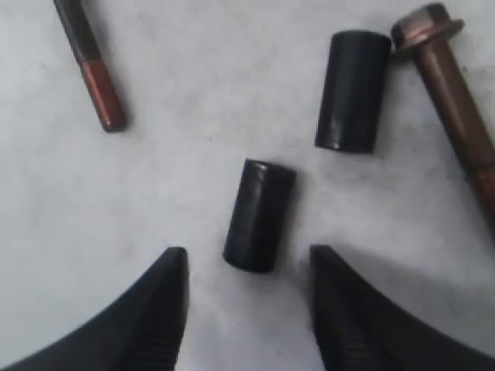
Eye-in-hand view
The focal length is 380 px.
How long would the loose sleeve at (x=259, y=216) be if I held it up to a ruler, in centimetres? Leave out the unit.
3.4
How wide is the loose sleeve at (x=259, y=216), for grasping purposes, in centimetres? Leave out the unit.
1.7
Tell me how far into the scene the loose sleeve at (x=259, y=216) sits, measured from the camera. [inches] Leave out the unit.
4.6
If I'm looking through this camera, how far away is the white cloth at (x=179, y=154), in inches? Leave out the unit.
5.6
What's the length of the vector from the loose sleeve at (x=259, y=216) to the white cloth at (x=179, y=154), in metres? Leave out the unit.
0.044
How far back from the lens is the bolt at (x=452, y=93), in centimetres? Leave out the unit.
10.6
